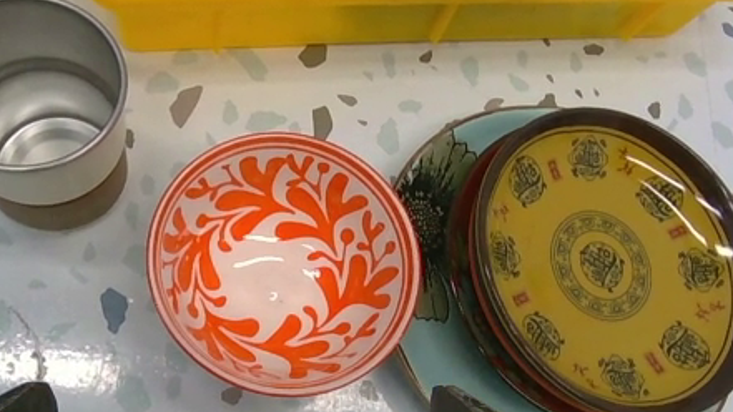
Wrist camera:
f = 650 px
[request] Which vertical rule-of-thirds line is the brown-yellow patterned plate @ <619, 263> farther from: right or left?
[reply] Left
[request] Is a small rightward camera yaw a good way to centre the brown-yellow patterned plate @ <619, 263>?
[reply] Yes
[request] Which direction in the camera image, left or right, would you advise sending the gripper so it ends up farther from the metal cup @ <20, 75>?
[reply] Right
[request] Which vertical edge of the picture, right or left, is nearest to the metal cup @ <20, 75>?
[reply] Left
